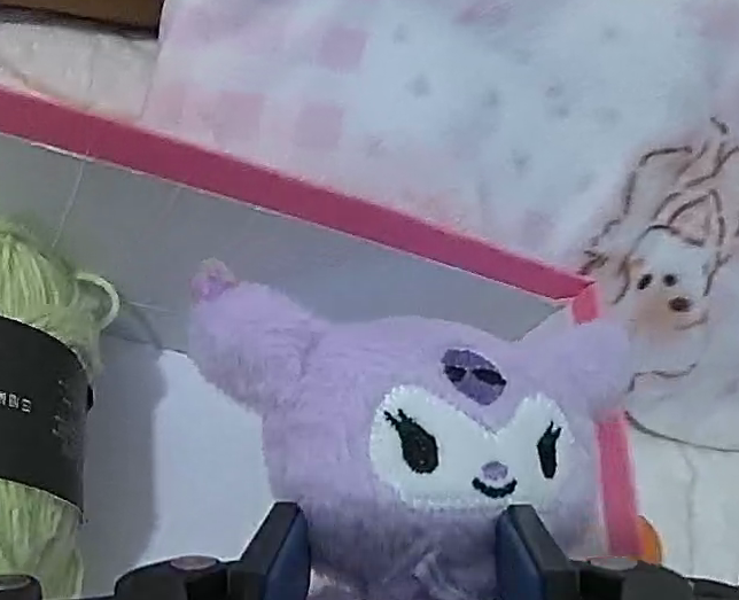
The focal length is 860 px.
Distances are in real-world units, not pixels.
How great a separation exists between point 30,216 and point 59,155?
0.094ft

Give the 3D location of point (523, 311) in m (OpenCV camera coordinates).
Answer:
(0.052, 0.004, 0.285)

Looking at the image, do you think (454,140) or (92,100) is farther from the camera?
(92,100)

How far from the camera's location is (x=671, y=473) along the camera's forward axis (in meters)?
0.405

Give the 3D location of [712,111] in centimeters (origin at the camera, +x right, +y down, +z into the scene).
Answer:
(13.9, -7.8, 32.5)

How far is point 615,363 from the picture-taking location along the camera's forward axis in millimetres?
195

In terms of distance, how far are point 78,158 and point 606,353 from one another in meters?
0.142

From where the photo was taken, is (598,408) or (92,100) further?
(92,100)

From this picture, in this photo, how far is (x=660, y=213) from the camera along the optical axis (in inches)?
12.71

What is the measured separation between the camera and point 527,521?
13.9cm

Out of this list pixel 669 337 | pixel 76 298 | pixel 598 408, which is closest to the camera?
pixel 598 408

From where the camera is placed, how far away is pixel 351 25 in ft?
0.882

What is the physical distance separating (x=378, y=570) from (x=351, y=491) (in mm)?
16

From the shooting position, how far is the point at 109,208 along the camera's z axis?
233 millimetres

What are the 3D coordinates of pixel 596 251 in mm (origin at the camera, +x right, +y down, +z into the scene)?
(85, -19, 315)

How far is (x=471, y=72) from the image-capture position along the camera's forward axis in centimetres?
28.1

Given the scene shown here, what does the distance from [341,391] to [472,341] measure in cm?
3.2

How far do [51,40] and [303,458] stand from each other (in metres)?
0.250

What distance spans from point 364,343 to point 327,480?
28mm

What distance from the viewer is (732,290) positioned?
362 mm

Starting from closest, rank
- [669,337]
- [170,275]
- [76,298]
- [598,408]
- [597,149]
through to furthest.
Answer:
[598,408]
[76,298]
[170,275]
[597,149]
[669,337]

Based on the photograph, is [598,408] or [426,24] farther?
[426,24]

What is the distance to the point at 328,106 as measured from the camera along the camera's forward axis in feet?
0.877
